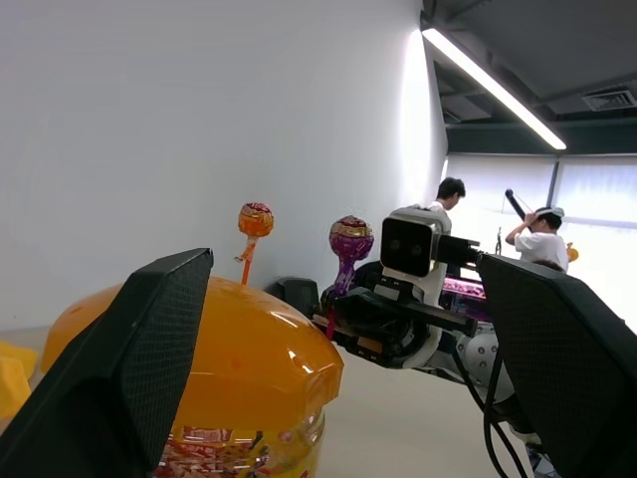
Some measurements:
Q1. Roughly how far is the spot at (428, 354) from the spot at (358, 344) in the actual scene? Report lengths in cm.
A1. 5.5 centimetres.

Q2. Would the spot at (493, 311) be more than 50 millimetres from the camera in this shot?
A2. Yes.

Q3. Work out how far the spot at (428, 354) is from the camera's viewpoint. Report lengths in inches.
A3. 11.5 inches.

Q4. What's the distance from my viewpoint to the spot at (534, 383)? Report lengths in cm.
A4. 7.6 centimetres.

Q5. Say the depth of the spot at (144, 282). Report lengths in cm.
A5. 7.3 centimetres.

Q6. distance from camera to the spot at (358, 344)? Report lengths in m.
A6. 0.283 metres.

